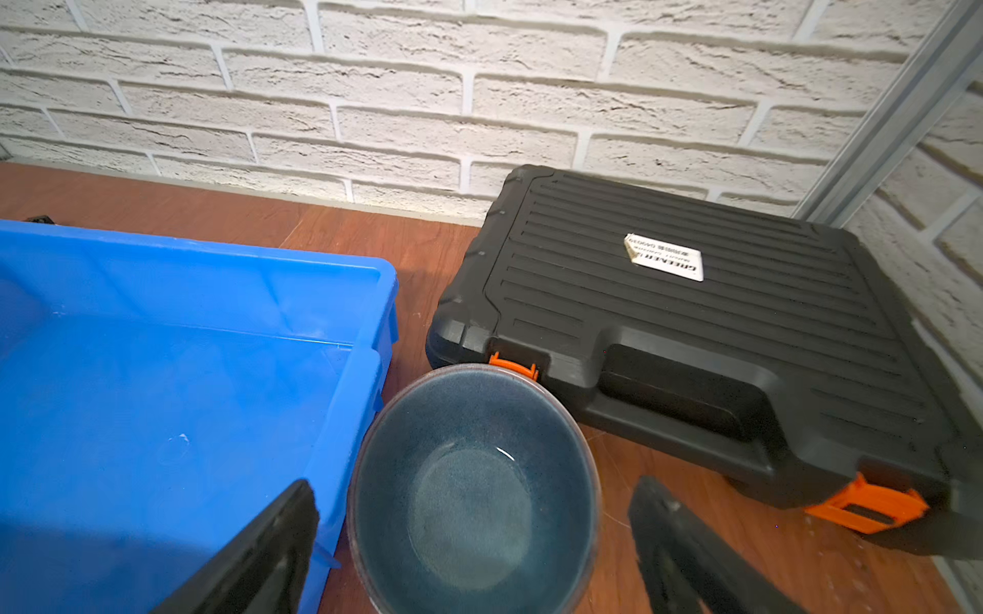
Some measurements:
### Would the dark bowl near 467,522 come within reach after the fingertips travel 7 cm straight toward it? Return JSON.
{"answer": false}

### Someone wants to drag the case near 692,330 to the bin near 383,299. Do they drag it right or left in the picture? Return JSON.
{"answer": "left"}

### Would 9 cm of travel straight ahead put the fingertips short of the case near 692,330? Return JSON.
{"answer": true}

